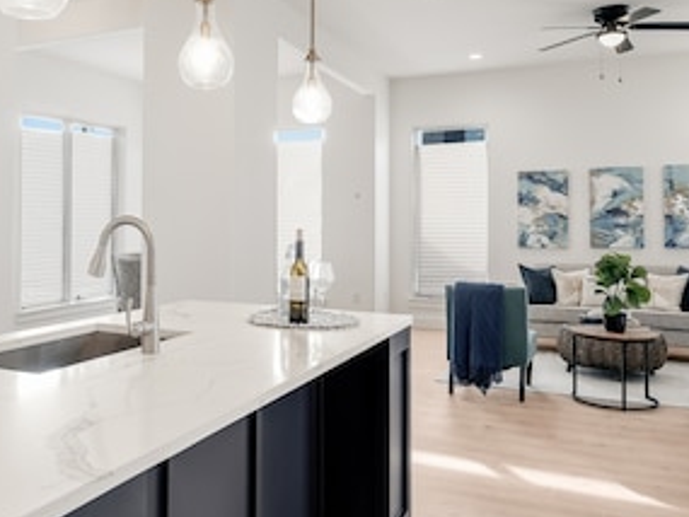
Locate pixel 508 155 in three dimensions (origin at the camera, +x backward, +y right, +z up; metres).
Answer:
(-8.63, 1.84, 1.21)

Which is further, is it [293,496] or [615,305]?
[615,305]

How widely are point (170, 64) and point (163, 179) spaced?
801 millimetres

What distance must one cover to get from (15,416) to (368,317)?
1.73 m

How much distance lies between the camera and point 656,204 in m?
8.18

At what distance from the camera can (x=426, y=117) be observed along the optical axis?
8.87 m

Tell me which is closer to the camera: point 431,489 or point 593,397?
point 431,489

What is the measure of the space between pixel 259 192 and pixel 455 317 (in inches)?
68.9

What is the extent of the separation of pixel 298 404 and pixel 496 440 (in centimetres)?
229

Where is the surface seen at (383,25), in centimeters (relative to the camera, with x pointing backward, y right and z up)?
(-647, 31, 211)

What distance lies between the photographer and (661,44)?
25.2 ft

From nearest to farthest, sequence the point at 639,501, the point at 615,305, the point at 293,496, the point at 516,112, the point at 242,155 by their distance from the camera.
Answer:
the point at 293,496 → the point at 639,501 → the point at 242,155 → the point at 615,305 → the point at 516,112

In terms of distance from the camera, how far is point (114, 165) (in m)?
7.50

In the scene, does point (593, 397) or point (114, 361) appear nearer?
point (114, 361)

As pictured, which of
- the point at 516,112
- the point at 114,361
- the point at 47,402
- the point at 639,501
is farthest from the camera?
the point at 516,112

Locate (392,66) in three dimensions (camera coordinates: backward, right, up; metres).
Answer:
(-8.16, 0.50, 2.18)

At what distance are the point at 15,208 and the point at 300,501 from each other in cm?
227

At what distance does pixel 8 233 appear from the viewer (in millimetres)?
3614

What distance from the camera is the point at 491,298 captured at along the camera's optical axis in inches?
212

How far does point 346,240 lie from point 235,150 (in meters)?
3.88

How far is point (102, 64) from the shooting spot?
6.81 m

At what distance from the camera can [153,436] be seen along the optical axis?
1269 mm

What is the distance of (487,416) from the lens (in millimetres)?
5071
